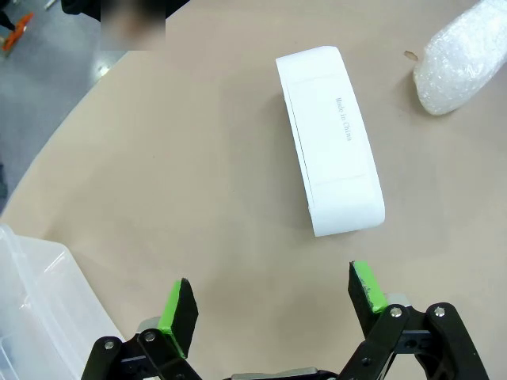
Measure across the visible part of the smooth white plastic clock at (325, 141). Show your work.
Actual size ≈ 4.7 cm
Endpoints: (295, 148), (366, 132)
Apparent size = √((366 − 295)² + (148 − 132)²) = 73 px
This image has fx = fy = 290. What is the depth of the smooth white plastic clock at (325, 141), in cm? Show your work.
Distance = focal length × actual size ÷ apparent size = 290 × 4.7 ÷ 73 = 18.7 cm
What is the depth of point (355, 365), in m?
0.068
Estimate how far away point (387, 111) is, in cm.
23.6
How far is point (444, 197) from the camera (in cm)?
21.7
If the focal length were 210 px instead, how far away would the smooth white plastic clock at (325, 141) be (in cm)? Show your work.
Distance = focal length × actual size ÷ apparent size = 210 × 4.7 ÷ 73 = 13.5 cm
